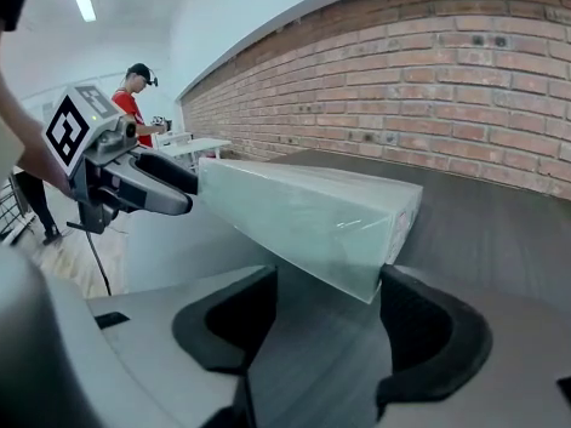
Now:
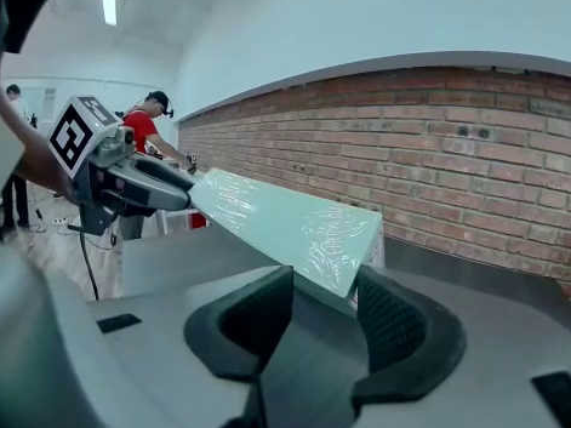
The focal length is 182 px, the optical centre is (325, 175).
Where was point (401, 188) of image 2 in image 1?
[417, 109]
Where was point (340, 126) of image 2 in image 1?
[343, 54]
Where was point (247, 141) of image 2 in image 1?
[249, 94]
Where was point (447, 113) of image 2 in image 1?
[458, 23]
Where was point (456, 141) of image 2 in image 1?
[471, 51]
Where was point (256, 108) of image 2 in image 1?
[252, 59]
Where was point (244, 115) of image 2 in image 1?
[241, 70]
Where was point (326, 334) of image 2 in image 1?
hidden
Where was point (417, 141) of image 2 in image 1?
[429, 55]
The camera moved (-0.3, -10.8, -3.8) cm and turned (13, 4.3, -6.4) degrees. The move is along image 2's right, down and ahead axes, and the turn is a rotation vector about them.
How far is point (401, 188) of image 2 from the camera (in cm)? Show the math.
In image 1: (417, 109)
Lens distortion: too large to triangulate
Depth by eye ≈ 67.9 cm
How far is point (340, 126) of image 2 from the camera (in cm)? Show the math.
In image 1: (343, 54)
Lens distortion: too large to triangulate
Depth by eye ≈ 84.1 cm
